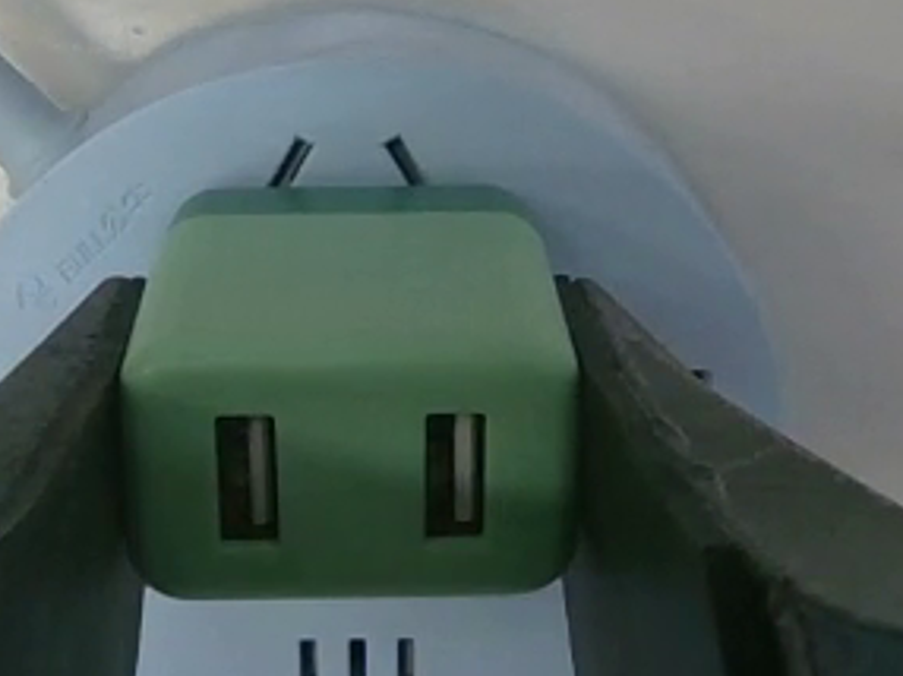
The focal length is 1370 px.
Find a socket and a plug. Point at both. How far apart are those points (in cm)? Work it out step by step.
Socket: pixel (314, 96), depth ≈ 15.5 cm
Plug: pixel (352, 368), depth ≈ 11.4 cm
Difference in the image plane ≈ 2.5 cm
Depth difference = 15.5 - 11.4 = 4.1 cm
Total distance = √(difference in the image plane² + depth difference²) = √(2.5² + 4.1²) = 4.8 cm
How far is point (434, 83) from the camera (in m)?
0.155
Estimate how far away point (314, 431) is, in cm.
11.5
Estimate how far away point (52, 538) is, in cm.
9.3
